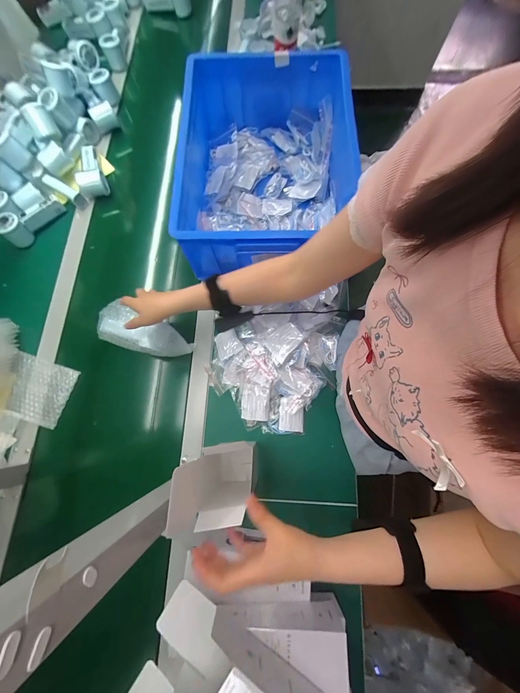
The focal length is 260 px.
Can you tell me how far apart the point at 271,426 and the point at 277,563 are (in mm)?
267

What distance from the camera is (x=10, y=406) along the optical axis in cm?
54.3

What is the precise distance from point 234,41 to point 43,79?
63.0cm

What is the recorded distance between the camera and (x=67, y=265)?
624 millimetres

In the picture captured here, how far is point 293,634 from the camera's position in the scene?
1.084ft

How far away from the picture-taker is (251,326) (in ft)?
1.788

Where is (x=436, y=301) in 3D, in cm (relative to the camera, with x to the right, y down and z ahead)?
(12.7, -3.2, 18.8)

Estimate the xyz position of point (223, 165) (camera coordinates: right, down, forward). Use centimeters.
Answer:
(-8.7, -43.6, 63.3)

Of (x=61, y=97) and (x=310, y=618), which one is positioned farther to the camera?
(x=61, y=97)

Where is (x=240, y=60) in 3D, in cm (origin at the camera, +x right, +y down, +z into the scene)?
(-4.3, -63.2, 58.0)

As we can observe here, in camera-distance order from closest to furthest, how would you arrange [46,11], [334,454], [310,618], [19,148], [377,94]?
[310,618] → [334,454] → [19,148] → [46,11] → [377,94]

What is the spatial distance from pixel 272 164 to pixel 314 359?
0.510m

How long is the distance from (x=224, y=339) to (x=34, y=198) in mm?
562

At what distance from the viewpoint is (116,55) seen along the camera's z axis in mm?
771

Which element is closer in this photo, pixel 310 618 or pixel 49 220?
pixel 310 618

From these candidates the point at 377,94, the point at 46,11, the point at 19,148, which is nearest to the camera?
the point at 19,148

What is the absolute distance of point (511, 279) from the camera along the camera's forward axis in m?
0.143

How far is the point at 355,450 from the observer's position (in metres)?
0.474

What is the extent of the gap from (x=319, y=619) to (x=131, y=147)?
115.8cm

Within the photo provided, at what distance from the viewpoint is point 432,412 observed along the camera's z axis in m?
0.204

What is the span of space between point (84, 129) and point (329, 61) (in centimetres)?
62.5

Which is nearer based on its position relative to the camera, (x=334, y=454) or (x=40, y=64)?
(x=334, y=454)

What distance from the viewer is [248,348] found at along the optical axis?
0.520 metres
